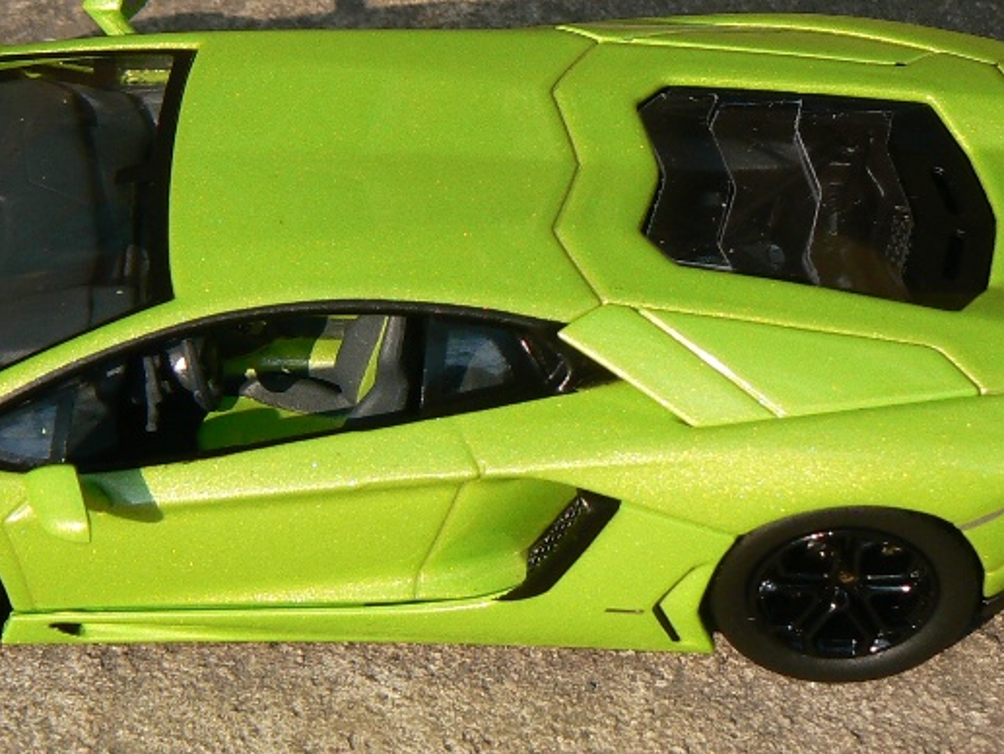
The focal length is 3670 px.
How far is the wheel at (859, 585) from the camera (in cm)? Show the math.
Edge pixels: (707, 597), (981, 597)
Real size ≈ 3.2 cm
Apparent size = 981 − 707 = 274 px
Distance = focal length × real size ÷ apparent size = 3670 × 3.2 ÷ 274 = 42.9 cm
